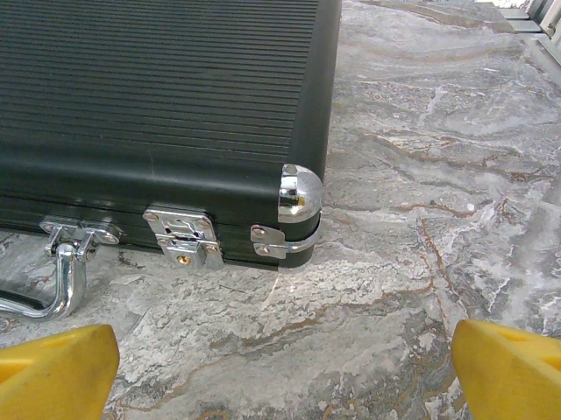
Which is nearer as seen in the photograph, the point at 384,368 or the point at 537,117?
the point at 384,368

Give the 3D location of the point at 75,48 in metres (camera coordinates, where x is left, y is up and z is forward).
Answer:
(0.106, 0.083, 0.174)

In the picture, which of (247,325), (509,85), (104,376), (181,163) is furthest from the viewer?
(509,85)

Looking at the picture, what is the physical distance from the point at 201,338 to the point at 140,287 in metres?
0.04

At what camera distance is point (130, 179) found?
125 mm

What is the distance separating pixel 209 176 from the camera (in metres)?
0.12

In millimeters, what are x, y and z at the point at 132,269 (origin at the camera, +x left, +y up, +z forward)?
(74, -30, 169)

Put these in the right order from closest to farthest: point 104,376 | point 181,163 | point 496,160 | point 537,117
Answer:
1. point 104,376
2. point 181,163
3. point 496,160
4. point 537,117

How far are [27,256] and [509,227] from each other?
0.836 ft

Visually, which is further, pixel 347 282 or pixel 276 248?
pixel 347 282

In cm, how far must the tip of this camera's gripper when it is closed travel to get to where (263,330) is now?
6.1

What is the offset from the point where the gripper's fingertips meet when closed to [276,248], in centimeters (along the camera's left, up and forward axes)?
(0.3, 2.0, 4.5)

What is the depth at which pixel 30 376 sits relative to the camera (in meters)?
0.07

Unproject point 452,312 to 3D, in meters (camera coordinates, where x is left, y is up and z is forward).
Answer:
(-0.078, -0.047, 0.156)

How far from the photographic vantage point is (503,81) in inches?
10.60

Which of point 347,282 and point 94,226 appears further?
point 347,282

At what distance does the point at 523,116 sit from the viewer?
24.2cm

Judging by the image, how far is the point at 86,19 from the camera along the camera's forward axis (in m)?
0.19

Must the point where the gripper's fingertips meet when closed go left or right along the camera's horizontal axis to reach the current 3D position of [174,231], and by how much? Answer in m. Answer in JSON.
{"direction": "left", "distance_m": 0.043}

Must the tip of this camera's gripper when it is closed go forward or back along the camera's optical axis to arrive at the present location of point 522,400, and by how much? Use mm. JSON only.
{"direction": "back", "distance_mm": 25}

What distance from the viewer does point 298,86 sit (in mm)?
153

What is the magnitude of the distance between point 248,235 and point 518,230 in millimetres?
149

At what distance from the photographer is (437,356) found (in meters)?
0.14

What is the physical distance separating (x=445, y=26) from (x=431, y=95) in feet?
0.40

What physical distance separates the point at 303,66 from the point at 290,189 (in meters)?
0.08

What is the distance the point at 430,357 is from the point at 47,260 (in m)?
0.19

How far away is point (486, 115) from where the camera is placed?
24.3 cm
